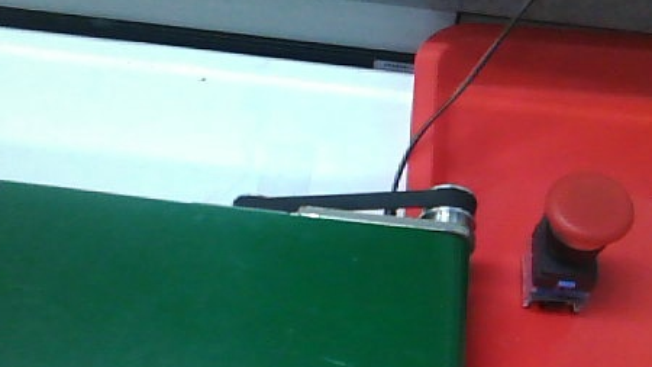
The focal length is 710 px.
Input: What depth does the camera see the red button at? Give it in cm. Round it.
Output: 32 centimetres
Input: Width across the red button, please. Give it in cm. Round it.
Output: 4 centimetres
